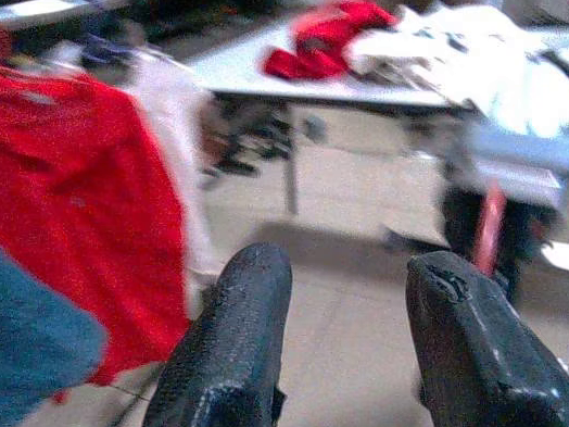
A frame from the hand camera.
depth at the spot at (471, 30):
0.943 m
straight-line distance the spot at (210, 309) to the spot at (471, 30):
1.050 m
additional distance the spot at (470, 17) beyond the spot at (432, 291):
0.924 m
